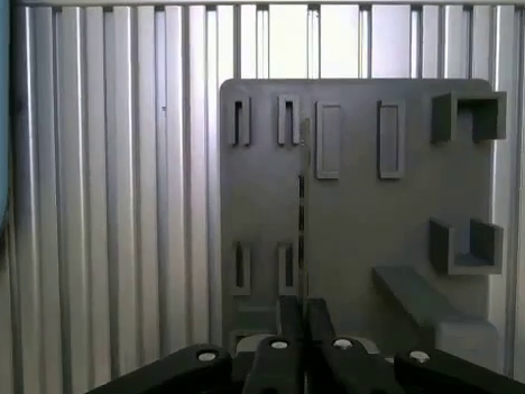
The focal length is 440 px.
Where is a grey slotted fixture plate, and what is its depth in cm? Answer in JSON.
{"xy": [396, 185], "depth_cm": 33.7}
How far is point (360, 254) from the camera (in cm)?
34.0
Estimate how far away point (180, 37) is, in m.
0.341
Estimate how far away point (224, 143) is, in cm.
33.6
